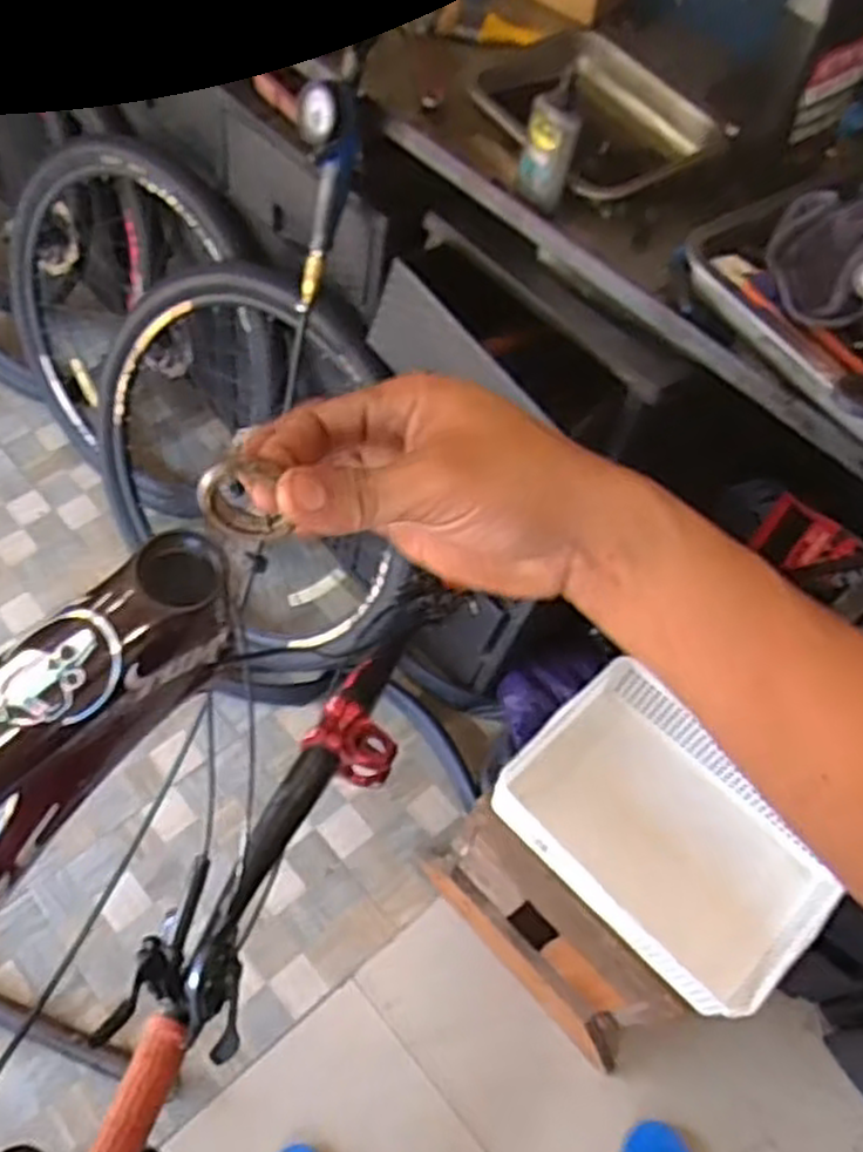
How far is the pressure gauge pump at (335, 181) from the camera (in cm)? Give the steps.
Endpoints: (313, 82), (313, 309)
True size ≈ 27.0 cm
Apparent size = 309 - 82 = 227 px
Focal length ≈ 910 px
Depth = focal length * true size / apparent size = 910 * 27.0 / 227 = 108.2 cm
